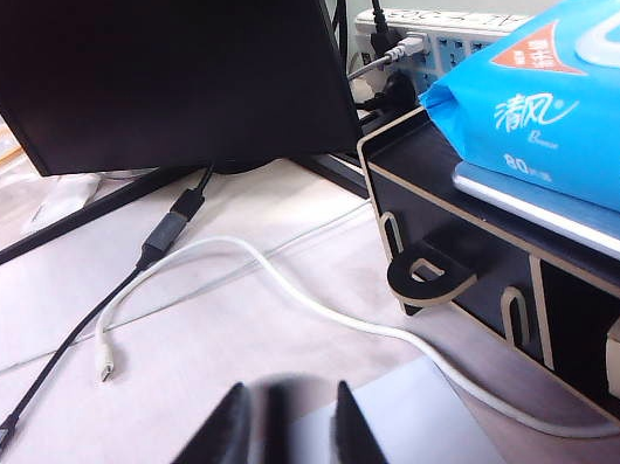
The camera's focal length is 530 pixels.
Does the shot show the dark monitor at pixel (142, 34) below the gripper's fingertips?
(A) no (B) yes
A
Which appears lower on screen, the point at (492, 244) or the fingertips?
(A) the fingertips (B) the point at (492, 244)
A
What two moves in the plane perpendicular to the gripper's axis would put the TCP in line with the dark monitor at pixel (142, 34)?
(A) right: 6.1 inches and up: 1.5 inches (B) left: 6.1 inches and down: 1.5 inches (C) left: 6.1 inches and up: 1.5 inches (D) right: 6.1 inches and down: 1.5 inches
B
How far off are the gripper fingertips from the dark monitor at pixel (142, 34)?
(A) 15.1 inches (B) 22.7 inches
A
